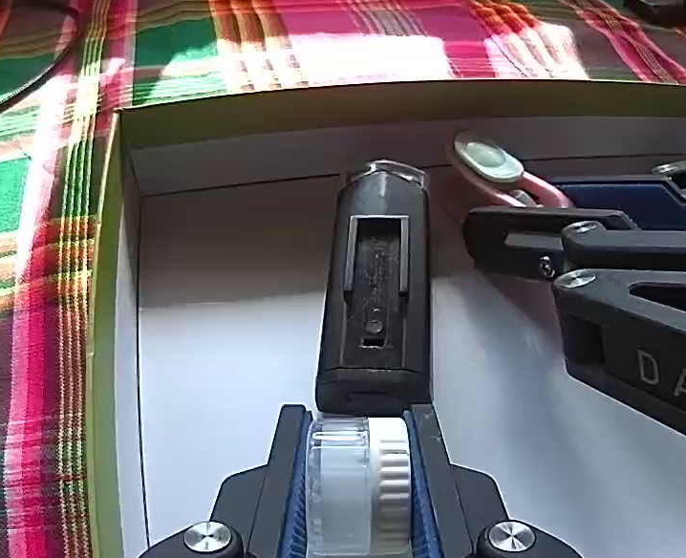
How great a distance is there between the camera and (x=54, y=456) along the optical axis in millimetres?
127

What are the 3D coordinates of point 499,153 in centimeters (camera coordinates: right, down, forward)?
(4.5, -3.6, 16.4)

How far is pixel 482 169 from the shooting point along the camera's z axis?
0.518 ft

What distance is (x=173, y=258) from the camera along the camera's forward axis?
16.2cm

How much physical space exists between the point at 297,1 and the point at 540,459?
0.233 metres

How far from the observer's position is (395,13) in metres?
0.262

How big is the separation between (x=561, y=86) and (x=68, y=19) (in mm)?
234

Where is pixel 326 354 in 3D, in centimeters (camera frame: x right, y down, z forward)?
(-0.4, 1.7, 12.9)

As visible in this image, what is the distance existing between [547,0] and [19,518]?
13.45 inches

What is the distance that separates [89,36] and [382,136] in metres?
0.162

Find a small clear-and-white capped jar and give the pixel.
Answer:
(360, 485)

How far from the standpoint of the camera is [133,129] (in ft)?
0.495

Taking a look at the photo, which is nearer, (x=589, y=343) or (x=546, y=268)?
(x=589, y=343)

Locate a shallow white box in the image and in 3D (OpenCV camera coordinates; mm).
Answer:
(203, 313), at (-37, 9, 152)

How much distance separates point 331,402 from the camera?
12.6 cm

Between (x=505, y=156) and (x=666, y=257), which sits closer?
(x=666, y=257)

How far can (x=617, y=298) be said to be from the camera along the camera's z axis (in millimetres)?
86

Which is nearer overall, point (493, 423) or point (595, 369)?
point (595, 369)

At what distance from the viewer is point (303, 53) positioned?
232mm
